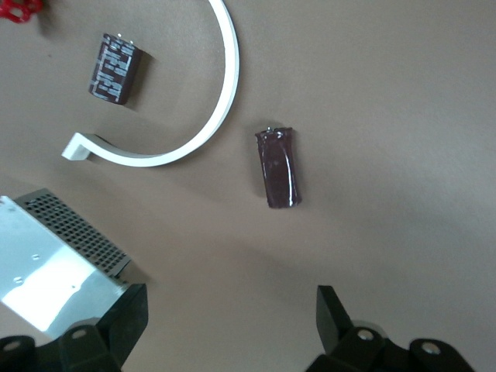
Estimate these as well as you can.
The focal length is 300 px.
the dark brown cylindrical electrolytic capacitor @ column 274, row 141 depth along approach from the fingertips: 3.1 in
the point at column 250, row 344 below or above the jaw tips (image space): below
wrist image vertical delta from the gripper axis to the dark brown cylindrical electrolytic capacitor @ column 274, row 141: up: 3.7 in
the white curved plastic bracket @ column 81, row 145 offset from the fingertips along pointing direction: 3.5 in
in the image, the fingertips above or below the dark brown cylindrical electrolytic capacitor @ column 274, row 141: below
